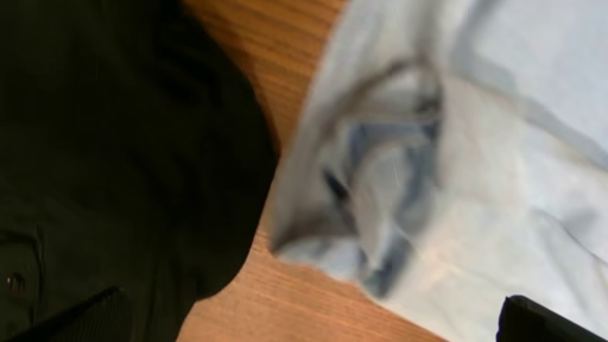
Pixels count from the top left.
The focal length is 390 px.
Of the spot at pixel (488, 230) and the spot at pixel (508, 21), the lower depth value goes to the spot at pixel (508, 21).
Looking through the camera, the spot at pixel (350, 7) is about 18.9 cm away.
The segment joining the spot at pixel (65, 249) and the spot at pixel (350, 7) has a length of 20.9 cm.
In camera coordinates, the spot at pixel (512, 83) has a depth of 19.4 cm.
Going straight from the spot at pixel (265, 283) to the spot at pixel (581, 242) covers 19.2 cm.
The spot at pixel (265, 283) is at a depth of 24.7 cm.
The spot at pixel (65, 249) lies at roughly 22.7 cm from the camera.
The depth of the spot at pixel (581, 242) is 21.9 cm.
